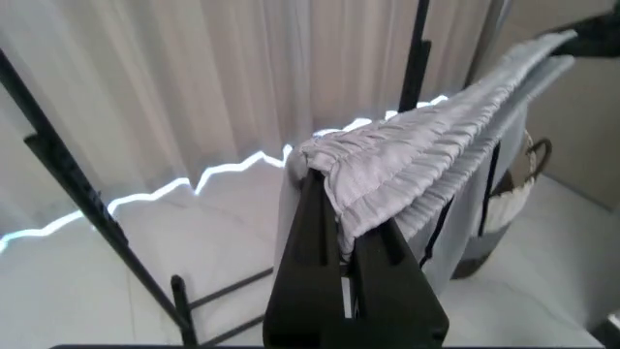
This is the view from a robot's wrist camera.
| distance from camera to the spot at pixel (384, 57) | 5.0 feet. |
| the spot at pixel (361, 61) range from camera | 5.0 feet. |
| the spot at pixel (381, 84) vs the spot at pixel (94, 325) farther | The spot at pixel (381, 84). |
